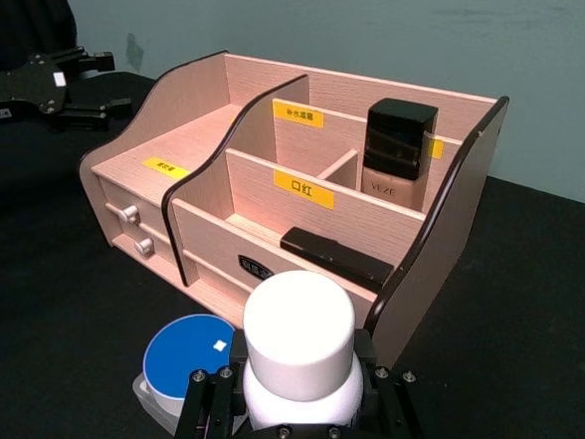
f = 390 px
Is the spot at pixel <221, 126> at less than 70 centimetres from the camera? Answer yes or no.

yes

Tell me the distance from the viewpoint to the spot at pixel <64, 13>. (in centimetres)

The spot at pixel <64, 13> sits about 86.4 centimetres away.

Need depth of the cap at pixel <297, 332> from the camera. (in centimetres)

I'd say 11.7 centimetres.

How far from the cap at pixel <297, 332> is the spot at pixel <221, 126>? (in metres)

About 0.306 metres, straight-line.

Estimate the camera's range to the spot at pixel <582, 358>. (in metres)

0.262 metres.

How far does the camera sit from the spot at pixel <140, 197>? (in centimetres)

Around 29.6 centimetres.

